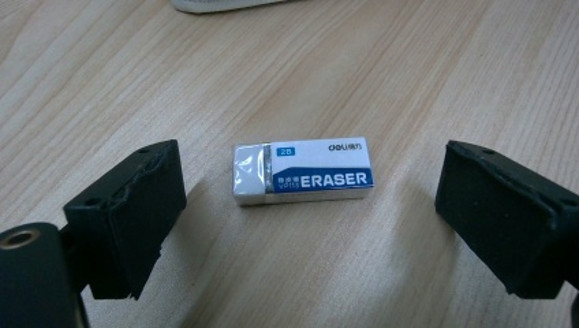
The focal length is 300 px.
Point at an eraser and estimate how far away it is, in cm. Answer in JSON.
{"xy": [302, 170], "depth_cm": 9.1}
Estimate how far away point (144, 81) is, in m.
0.118
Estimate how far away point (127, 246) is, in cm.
6.1
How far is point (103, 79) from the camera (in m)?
0.118
